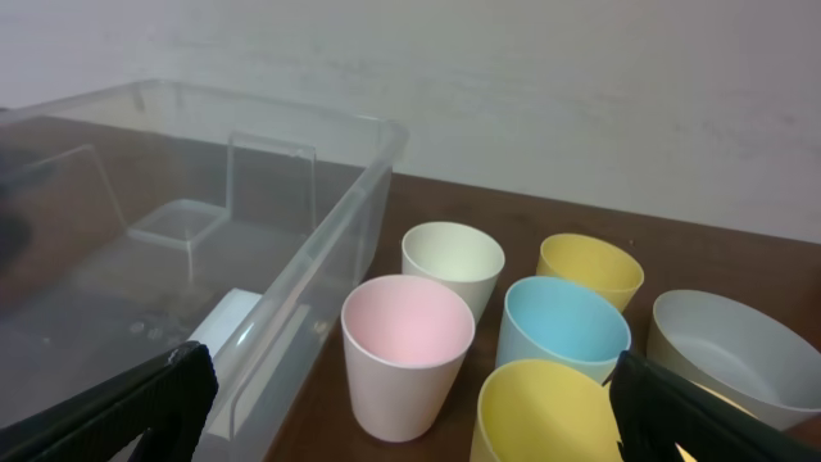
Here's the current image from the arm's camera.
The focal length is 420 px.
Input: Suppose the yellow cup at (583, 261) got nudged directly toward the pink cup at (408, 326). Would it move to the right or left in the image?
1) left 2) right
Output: 1) left
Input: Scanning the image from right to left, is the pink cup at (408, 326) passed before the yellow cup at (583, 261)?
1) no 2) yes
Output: 1) no
